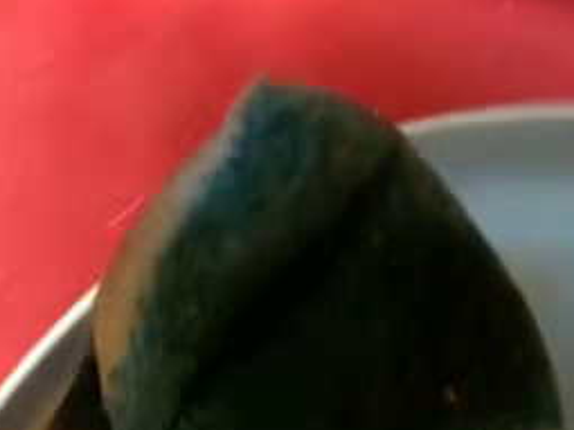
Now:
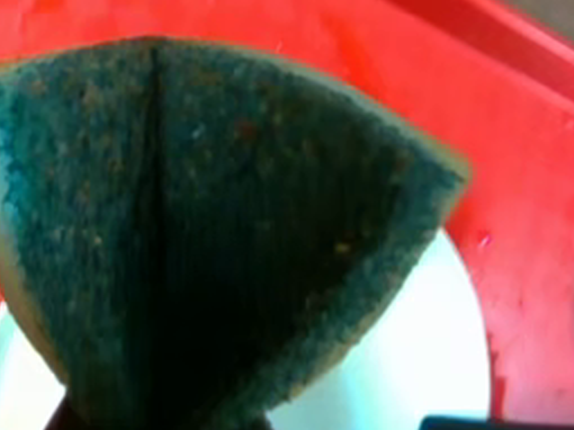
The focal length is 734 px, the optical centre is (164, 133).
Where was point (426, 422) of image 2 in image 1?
out of view
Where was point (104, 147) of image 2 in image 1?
moved
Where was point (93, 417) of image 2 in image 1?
on the gripper
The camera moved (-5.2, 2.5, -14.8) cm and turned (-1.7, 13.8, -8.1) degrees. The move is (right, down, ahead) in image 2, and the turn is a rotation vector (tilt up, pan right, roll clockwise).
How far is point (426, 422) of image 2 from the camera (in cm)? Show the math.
Match in image 1: out of view, so can't triangulate
Depth ≈ 27.1 cm
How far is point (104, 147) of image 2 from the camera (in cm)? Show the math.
Match in image 1: it moved, so can't triangulate
Depth ≈ 7.6 cm
